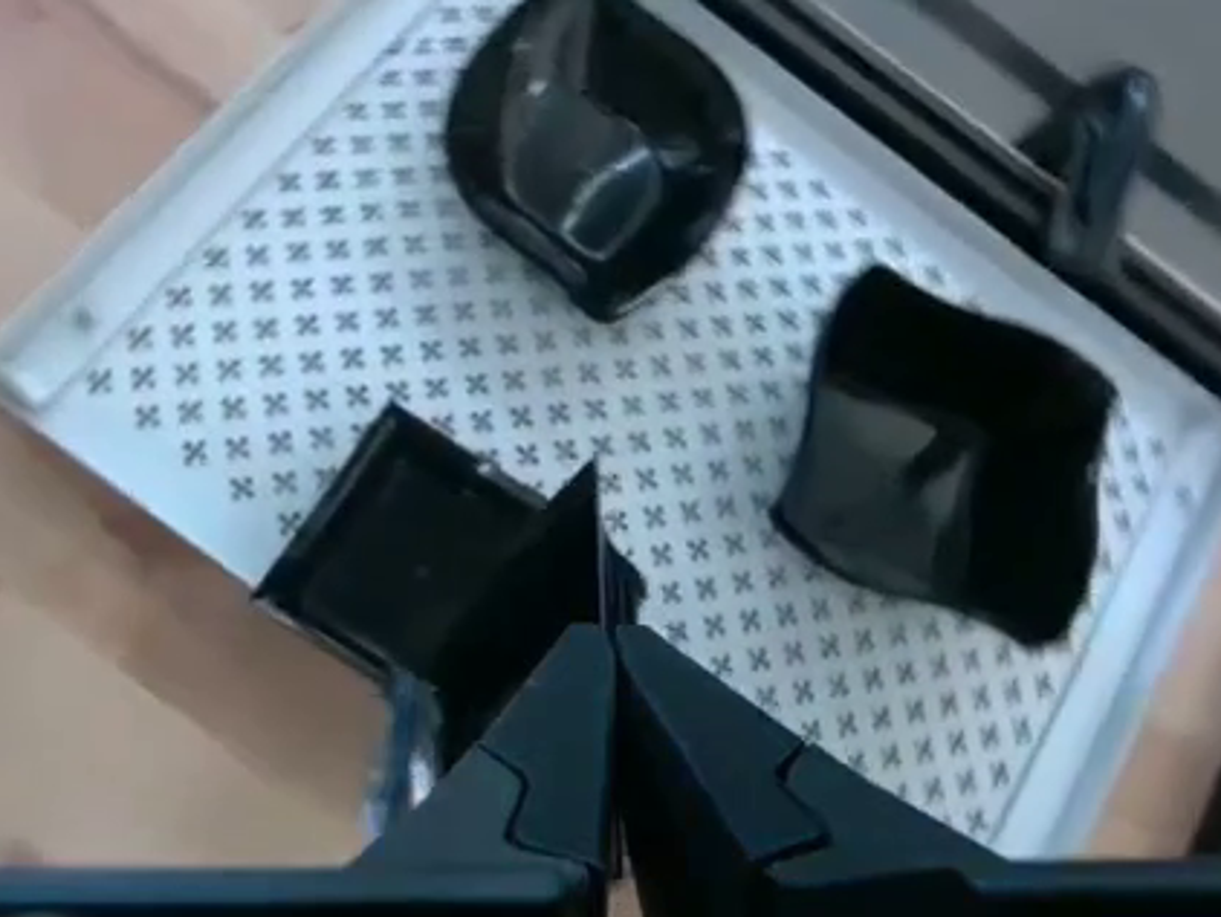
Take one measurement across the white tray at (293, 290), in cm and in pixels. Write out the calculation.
Actual size ≈ 33.7 cm
Edges: (167, 162), (1187, 603)
Apparent size = √((1187 - 167)² + (603 - 162)²) = 1111 px
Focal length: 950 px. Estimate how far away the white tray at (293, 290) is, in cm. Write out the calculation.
Depth = focal length · actual size / apparent size = 950 · 33.7 / 1111 = 28.8 cm
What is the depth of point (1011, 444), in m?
0.28
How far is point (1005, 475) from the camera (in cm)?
27.7
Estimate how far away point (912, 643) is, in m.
0.28
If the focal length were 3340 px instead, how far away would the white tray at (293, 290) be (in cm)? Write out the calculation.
Depth = focal length · actual size / apparent size = 3340 · 33.7 / 1111 = 101.3 cm
